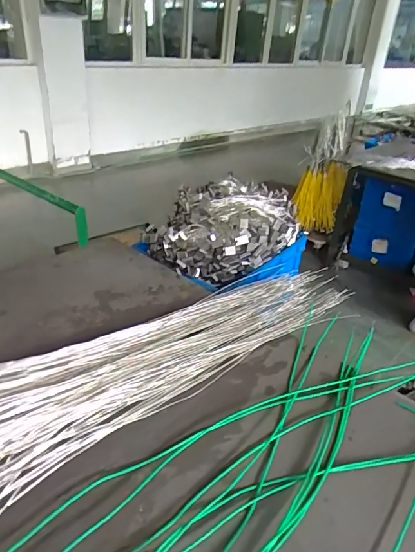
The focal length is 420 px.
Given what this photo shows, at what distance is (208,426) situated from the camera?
76.7 cm

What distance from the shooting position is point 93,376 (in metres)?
0.754

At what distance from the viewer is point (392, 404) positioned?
0.837m

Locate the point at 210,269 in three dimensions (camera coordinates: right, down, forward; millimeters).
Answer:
(9, -19, 1319)

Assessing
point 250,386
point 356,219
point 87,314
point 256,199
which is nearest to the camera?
point 250,386

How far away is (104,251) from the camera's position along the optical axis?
1374mm

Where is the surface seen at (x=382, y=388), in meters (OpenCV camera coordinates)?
(0.363, 0.233, 0.871)

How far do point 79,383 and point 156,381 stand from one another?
138mm

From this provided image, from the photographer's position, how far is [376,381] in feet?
2.899

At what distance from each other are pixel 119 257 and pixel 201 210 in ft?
1.008

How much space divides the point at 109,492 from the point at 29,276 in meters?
0.782

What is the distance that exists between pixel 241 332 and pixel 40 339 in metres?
0.457

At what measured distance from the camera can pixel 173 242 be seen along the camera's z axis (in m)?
1.295

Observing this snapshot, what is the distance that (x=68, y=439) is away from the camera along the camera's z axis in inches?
26.15

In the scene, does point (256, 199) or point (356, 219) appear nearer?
point (256, 199)

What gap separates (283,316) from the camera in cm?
108.3

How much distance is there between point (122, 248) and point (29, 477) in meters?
0.866

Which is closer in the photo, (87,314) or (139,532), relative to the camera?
(139,532)

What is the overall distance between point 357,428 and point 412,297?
194.8 cm

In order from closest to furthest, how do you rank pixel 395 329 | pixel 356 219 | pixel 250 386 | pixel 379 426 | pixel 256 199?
pixel 379 426, pixel 250 386, pixel 256 199, pixel 395 329, pixel 356 219

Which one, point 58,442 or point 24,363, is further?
point 24,363

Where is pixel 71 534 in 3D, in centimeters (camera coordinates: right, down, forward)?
(-19.4, 37.0, 60.1)

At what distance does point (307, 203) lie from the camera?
111.31 inches
